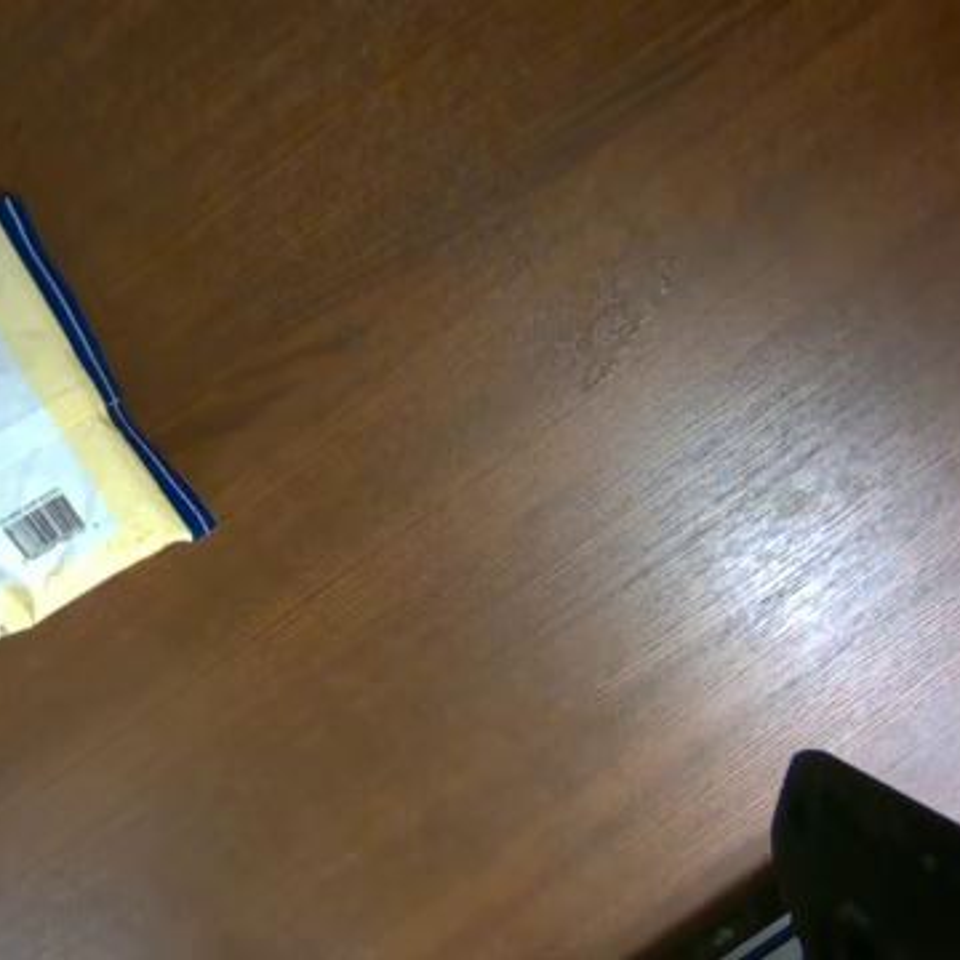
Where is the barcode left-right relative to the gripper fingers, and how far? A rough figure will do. 11 cm left
